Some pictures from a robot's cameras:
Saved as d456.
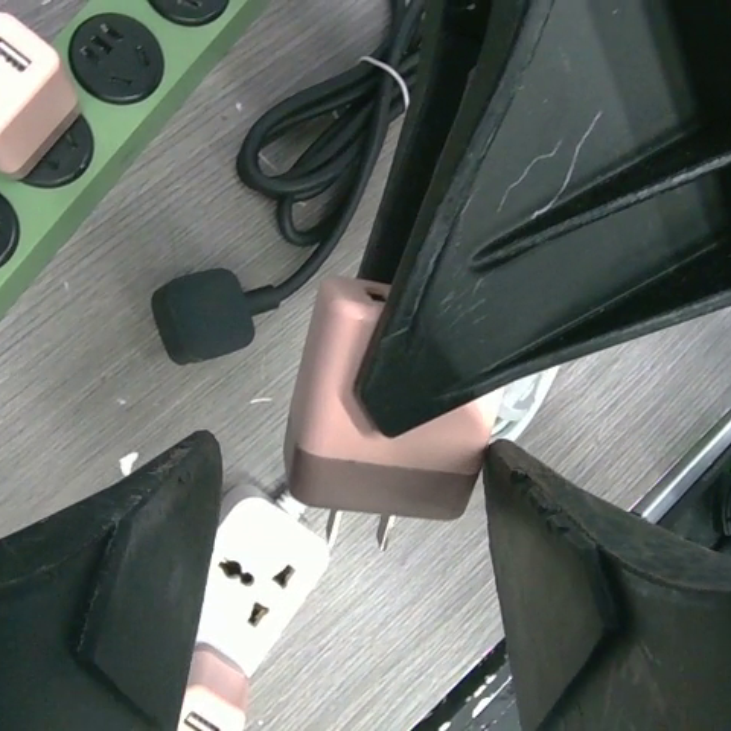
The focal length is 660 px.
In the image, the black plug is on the left.
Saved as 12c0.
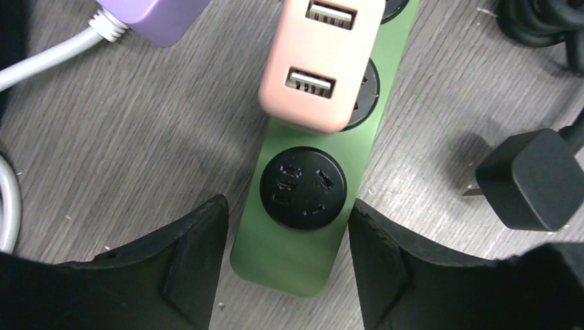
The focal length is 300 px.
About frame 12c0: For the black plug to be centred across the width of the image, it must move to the left.
